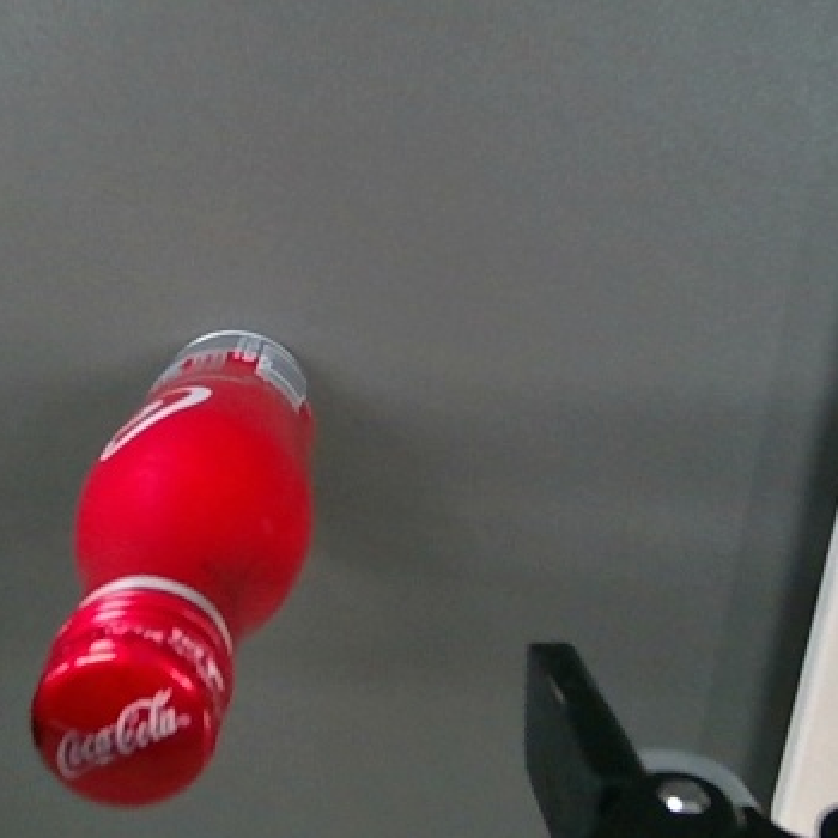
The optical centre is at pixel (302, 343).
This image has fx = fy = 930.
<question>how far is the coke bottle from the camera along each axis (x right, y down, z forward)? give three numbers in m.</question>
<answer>(-0.020, 0.033, 0.169)</answer>
